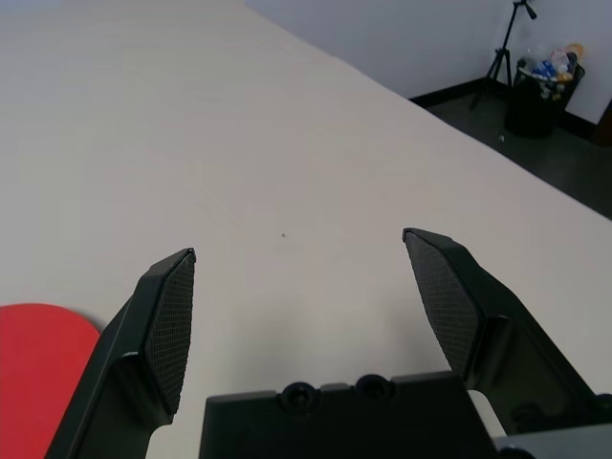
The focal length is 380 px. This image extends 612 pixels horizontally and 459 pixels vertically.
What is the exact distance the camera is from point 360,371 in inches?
7.89

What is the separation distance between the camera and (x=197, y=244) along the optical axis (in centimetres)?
25.3
